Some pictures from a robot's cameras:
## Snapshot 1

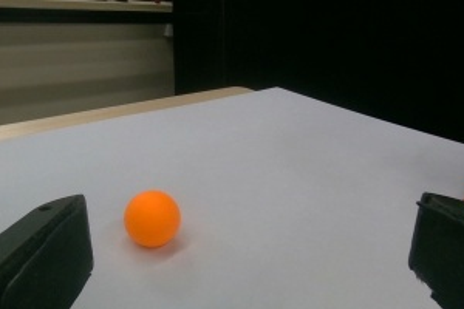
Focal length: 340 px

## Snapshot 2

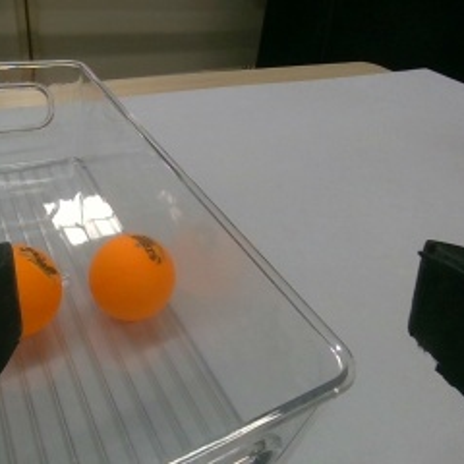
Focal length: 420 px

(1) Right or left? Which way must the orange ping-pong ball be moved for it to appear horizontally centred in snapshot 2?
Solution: right
